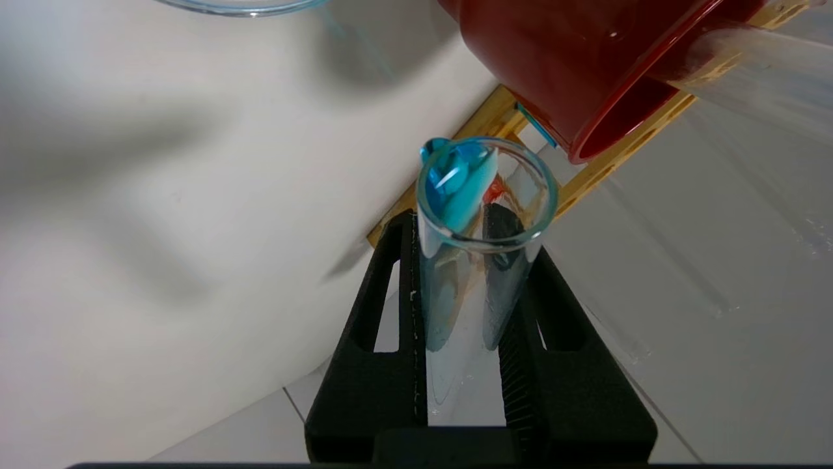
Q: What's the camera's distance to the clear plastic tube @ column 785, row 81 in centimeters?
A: 9.5 centimeters or so.
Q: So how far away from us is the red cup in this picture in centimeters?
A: The red cup sits about 12.0 centimeters away.
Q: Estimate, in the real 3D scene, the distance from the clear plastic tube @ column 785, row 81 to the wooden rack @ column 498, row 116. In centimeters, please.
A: Close to 19.8 centimeters.
